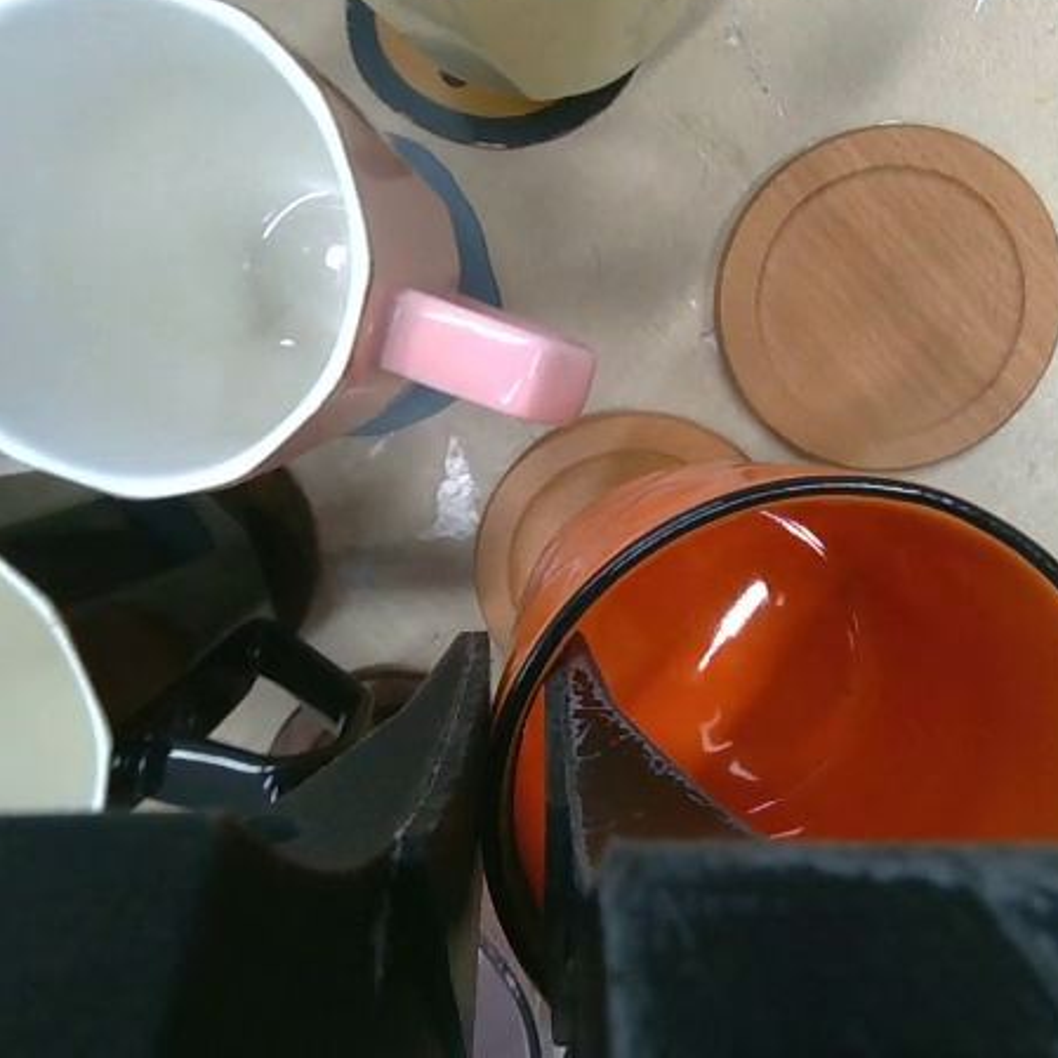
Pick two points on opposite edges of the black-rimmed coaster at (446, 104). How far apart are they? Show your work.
Real size: about 6.7 cm
Edges: (353, 52), (588, 121)
Size in pixels = sqrt((588 - 353)^2 + (121 - 52)^2) = 245 px
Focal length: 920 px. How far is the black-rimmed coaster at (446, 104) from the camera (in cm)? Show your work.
Depth = focal length * real size / size in pixels = 920 * 6.7 / 245 = 25.2 cm
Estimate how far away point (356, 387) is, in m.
0.155
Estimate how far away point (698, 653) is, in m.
0.196
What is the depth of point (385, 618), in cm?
27.4
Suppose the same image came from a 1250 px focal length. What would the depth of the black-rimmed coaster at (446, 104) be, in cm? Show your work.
Depth = focal length * real size / size in pixels = 1250 * 6.7 / 245 = 34.2 cm
